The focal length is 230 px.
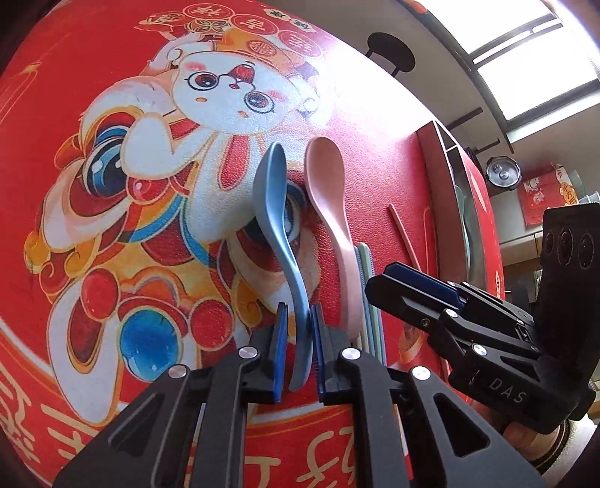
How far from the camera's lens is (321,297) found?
149mm

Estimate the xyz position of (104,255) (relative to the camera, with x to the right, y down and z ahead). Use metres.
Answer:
(-0.102, 0.003, 0.090)

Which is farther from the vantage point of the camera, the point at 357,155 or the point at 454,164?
the point at 454,164

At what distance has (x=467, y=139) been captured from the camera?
1.117 meters

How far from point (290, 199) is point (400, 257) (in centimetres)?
11.8

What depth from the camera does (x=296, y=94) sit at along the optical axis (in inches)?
7.35

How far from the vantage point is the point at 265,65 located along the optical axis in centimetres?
17.8

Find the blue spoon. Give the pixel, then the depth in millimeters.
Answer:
(275,225), 123 millimeters

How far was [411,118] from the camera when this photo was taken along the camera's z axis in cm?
32.3

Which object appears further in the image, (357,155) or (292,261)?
(357,155)

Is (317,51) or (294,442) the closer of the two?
(294,442)

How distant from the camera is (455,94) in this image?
84.5 cm

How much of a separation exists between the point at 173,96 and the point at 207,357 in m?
0.178

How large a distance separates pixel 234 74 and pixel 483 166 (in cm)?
188.3

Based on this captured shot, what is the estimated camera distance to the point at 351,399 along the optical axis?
0.214 ft

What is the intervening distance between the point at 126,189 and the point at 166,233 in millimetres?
38

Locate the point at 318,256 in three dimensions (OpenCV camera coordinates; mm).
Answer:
(13, 4, 155)

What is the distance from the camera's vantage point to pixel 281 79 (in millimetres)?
184
